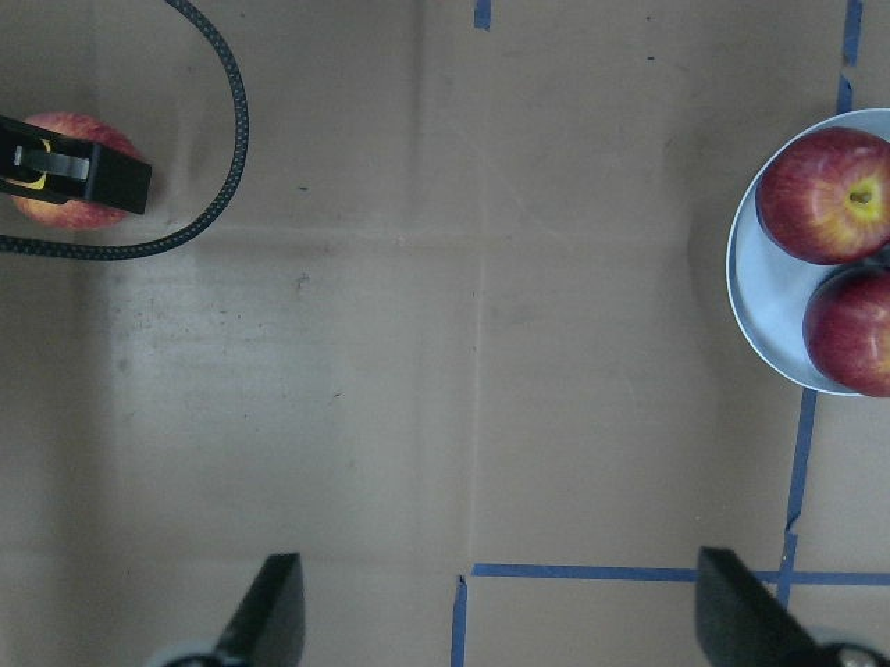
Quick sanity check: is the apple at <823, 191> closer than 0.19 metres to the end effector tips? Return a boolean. False
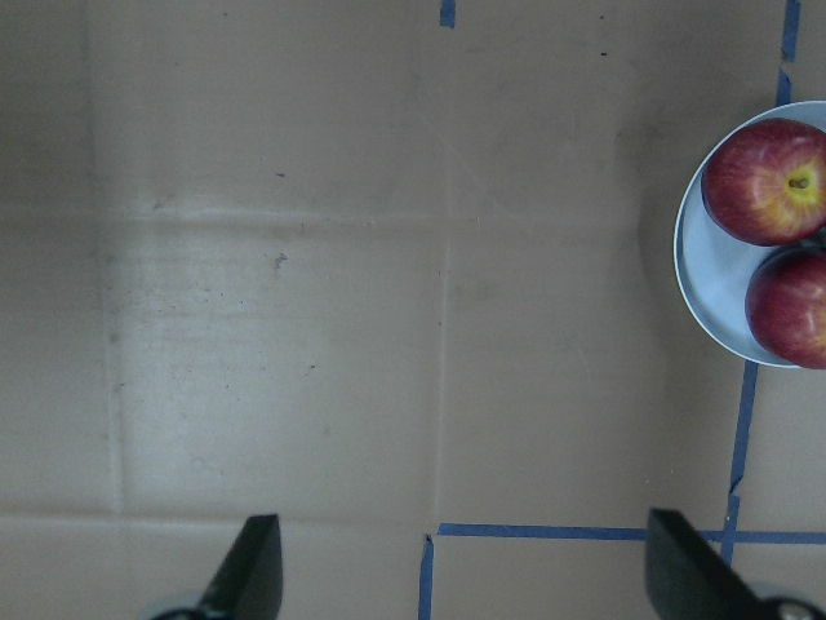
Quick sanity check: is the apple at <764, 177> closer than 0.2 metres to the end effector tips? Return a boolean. False
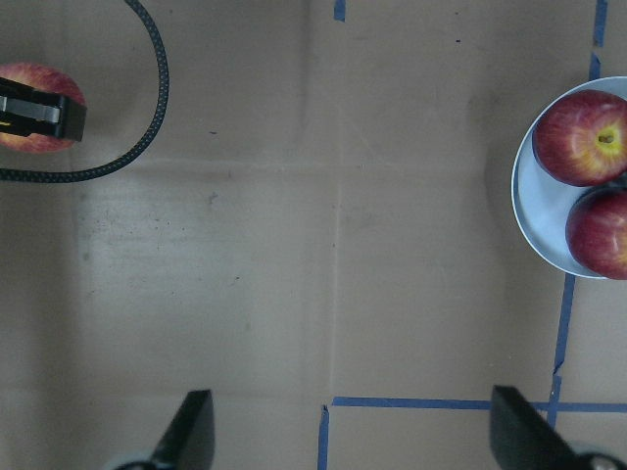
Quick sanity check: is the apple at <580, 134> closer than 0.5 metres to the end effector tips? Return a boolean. True
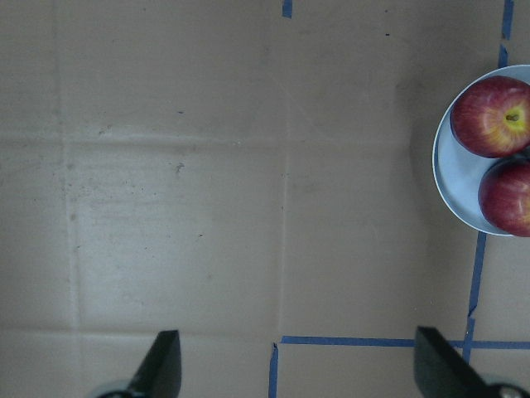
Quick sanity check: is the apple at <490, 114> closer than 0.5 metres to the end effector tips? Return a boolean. True
